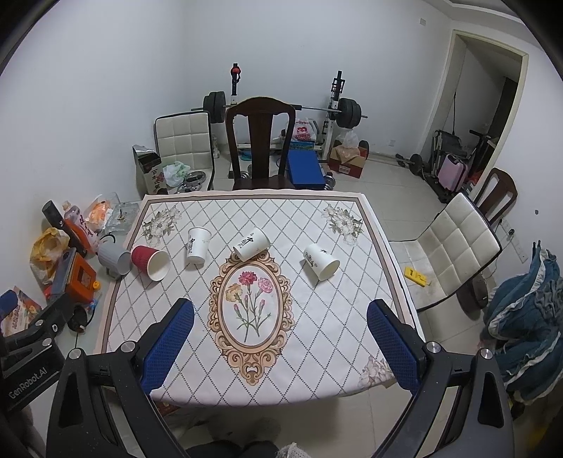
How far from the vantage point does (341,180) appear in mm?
2147

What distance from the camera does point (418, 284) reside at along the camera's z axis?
913mm

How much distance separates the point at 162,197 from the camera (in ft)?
2.472

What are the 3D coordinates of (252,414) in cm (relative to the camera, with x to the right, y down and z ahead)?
(-14.3, 89.1, 83.3)

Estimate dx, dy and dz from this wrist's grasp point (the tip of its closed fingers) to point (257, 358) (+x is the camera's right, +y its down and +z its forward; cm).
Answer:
(-5.2, 23.3, 30.6)

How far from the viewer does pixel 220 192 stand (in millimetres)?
782

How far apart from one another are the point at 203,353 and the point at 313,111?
241.4 cm

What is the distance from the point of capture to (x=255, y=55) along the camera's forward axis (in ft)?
4.934

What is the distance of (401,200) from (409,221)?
0.315 meters

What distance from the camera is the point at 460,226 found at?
80.4 cm

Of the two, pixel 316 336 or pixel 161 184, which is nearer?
pixel 316 336

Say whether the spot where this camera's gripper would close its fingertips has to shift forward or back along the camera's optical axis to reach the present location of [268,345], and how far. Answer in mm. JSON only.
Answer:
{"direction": "forward", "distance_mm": 329}

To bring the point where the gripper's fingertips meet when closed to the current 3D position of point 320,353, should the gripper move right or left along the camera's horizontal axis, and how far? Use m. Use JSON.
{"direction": "right", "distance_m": 0.092}

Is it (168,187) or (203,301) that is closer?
(203,301)

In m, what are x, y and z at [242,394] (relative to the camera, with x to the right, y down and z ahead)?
(-0.081, 0.336, 0.377)

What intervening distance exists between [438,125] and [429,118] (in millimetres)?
192

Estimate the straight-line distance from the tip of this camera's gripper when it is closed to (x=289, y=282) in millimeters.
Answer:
449

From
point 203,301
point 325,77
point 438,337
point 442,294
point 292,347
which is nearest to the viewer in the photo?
point 292,347

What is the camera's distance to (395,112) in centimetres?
206.7

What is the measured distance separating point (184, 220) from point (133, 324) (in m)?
0.378

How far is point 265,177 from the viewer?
54.43 inches

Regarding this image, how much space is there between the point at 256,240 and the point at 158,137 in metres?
1.210

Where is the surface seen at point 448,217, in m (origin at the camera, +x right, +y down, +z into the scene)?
(0.876, -0.111, 0.878)

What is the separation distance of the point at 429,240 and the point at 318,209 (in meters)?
0.745

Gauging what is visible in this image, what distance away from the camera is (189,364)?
1.331 ft

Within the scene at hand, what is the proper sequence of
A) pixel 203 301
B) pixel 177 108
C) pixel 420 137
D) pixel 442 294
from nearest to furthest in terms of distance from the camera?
pixel 203 301 → pixel 442 294 → pixel 177 108 → pixel 420 137

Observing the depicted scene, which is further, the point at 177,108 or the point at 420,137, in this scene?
the point at 420,137
